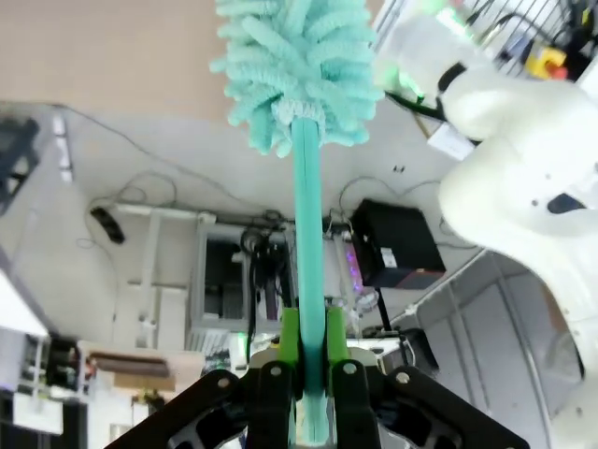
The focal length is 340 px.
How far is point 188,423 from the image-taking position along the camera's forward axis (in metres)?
0.083

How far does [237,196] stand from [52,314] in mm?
2871

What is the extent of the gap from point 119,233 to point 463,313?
10.109 feet

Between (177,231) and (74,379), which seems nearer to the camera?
(177,231)

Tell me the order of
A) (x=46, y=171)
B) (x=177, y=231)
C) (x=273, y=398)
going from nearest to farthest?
(x=273, y=398) → (x=46, y=171) → (x=177, y=231)

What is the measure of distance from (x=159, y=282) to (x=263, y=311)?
3.372 feet

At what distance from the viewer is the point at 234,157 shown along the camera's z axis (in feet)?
5.426

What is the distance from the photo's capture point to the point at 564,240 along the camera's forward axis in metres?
0.299

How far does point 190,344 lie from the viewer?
1.668 m

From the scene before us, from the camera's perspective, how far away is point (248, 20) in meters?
0.126

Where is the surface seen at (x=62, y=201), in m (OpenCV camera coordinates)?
(-1.483, -0.177, 1.697)

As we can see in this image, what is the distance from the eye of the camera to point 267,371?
106 millimetres

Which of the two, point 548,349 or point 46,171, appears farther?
point 548,349

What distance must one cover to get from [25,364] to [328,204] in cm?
445.7

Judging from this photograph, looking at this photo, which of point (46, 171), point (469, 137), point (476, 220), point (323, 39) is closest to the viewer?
point (323, 39)

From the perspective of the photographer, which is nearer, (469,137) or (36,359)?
(469,137)

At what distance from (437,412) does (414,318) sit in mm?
3842

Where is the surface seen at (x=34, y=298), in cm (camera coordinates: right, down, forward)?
(-276.1, 69.6, 262.2)

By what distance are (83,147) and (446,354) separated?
351.3 cm

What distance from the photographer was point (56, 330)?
3.299 metres

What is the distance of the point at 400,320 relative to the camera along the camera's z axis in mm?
3681

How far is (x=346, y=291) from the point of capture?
203.5cm

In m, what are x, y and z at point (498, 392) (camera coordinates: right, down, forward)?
(1.744, 1.455, 2.462)
